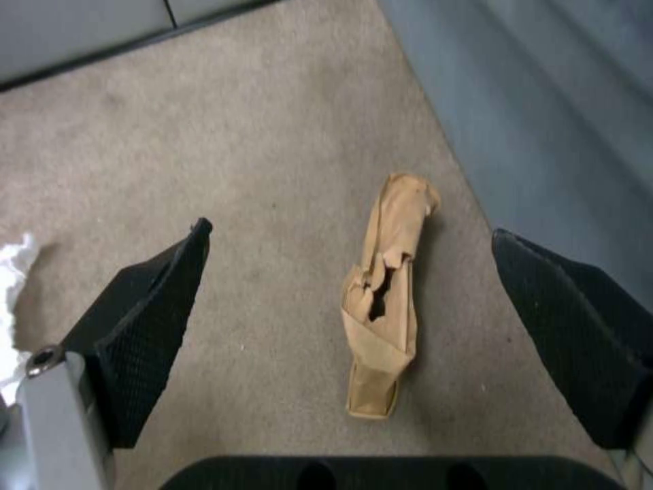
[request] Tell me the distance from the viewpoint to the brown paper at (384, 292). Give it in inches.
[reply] Approximately 11.0 in.
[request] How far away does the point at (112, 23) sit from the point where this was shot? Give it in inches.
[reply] Somewhere near 24.4 in.
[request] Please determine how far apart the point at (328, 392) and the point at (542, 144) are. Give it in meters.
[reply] Around 0.222 m.
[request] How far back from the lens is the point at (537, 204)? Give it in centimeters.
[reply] The camera is 25.2 cm from the point at (537, 204).
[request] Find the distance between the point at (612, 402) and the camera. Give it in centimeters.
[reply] Around 7.3 cm.
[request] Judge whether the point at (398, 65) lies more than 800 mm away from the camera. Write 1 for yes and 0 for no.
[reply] 0
